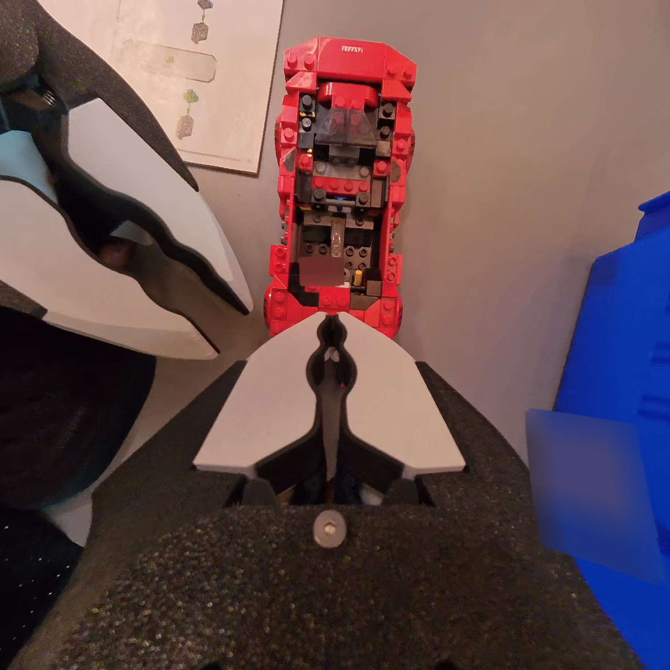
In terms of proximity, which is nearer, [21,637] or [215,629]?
[215,629]

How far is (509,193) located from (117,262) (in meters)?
0.231

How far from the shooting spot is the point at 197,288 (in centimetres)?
16.6

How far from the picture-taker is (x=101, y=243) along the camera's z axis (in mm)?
138

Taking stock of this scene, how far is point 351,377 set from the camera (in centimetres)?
9.2

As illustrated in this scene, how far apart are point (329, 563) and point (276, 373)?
54 millimetres

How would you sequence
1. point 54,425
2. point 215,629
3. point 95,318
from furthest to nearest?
point 54,425
point 95,318
point 215,629

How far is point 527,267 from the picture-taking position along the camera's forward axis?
0.175 metres

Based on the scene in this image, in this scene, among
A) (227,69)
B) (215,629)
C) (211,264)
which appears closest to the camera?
(215,629)

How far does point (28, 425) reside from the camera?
0.467 feet

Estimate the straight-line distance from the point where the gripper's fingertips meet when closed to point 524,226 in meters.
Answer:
0.137

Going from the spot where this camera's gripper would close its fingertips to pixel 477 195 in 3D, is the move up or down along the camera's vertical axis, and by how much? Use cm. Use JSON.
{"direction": "up", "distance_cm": 7.8}

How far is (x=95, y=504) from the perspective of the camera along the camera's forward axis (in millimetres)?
152

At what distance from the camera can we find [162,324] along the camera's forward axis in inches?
4.22

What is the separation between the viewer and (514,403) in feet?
0.570

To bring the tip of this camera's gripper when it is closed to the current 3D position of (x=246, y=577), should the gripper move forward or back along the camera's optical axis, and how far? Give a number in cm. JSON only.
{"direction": "back", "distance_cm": 10.0}

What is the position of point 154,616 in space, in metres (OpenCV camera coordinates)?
(-0.026, 0.040, 0.040)

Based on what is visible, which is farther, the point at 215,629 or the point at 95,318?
the point at 95,318

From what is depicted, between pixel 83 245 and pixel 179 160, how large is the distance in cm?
5.2

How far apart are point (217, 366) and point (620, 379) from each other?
0.209 meters

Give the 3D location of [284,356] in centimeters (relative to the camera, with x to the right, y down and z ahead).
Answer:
(-1.8, 0.7, 9.8)

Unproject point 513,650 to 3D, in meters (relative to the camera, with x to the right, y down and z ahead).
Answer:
(0.024, 0.043, 0.038)

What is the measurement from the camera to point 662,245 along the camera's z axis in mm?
134

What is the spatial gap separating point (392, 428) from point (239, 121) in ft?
0.631

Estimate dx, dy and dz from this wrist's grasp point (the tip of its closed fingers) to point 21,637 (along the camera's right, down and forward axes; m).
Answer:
(-0.165, 0.169, 0.004)

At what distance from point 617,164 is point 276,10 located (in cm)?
23.1

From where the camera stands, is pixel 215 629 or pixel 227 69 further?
pixel 227 69
